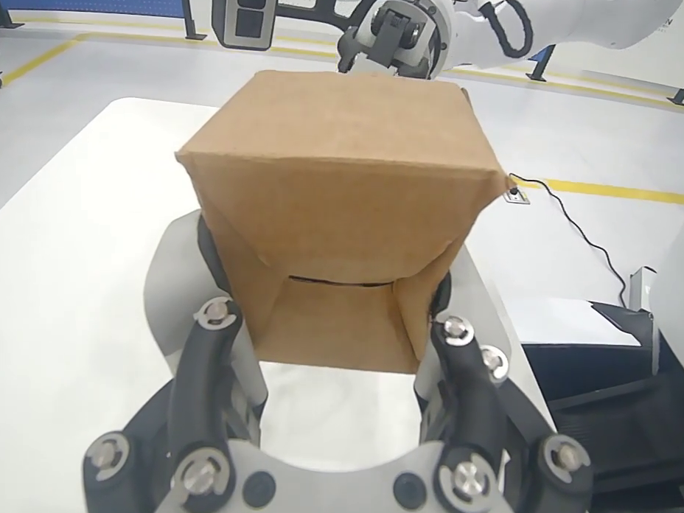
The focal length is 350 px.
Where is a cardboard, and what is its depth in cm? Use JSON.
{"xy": [340, 193], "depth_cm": 8.2}
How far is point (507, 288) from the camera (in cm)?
128.0
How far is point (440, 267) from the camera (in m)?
0.100
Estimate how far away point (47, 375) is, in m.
0.277
